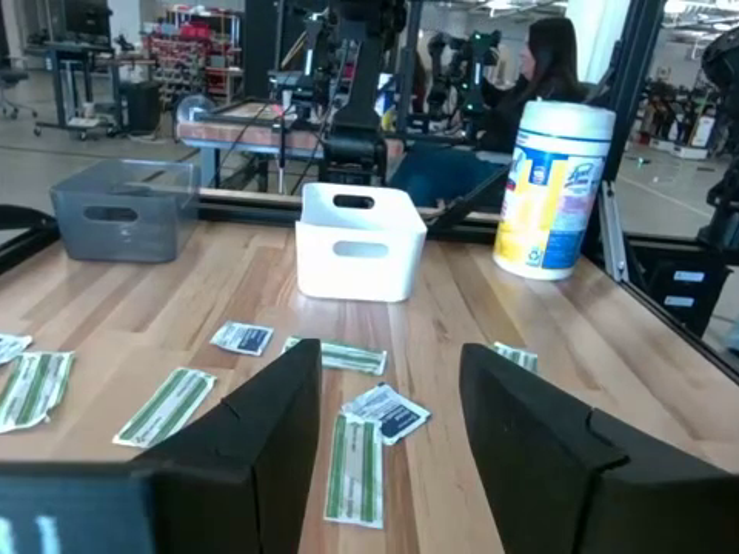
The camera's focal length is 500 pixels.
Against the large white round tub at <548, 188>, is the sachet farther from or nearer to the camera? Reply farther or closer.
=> Closer
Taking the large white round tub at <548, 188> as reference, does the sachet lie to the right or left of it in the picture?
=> Left
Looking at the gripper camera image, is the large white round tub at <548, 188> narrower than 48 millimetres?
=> No
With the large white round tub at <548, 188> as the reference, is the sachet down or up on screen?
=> Down
